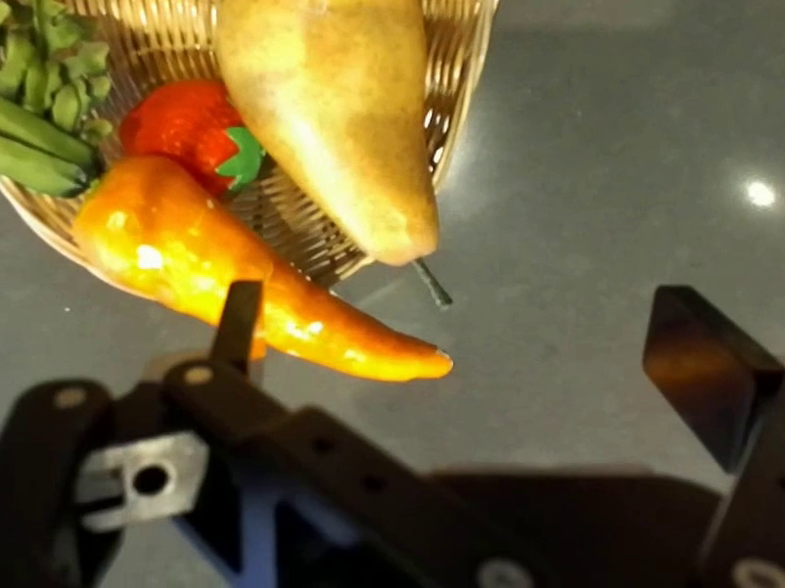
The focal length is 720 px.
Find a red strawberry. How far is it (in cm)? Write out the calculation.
Position in the image: (180, 124)
Edges: (140, 102), (266, 161)
Apparent size = sqrt((266 - 140)**2 + (161 - 102)**2) = 139 px
Real size ~ 4.6 cm
Depth = focal length * real size / apparent size = 720 * 4.6 / 139 = 23.8 cm
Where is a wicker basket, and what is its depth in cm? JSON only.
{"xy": [483, 29], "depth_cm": 21.3}
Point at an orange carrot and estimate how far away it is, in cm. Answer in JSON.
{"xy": [170, 246], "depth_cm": 20.7}
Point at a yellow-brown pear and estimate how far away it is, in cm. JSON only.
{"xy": [316, 50], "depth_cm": 19.4}
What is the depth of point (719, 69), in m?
0.290
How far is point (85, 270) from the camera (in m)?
0.313
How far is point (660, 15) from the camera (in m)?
0.276
